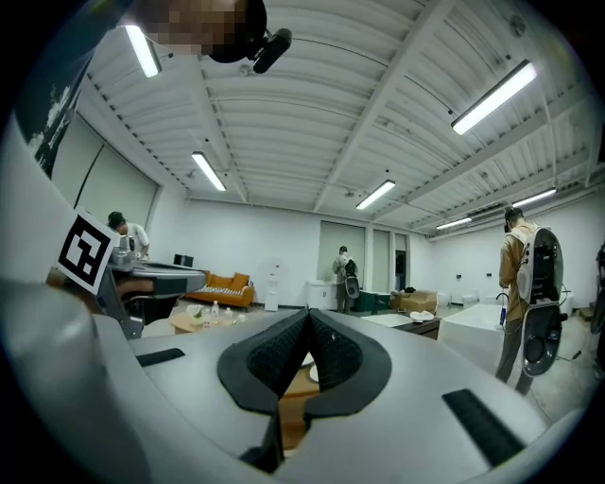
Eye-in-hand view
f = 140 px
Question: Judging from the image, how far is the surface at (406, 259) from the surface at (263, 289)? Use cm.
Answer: Somewhere around 468.0 centimetres.

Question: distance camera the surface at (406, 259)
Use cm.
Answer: It's roughly 447.1 centimetres from the lens.

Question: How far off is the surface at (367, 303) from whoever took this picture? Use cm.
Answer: About 320.3 centimetres.

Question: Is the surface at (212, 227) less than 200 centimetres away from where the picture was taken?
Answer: no

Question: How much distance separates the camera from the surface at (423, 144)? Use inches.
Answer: Looks like 56.1 inches.

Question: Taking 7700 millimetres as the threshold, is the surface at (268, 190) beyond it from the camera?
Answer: no

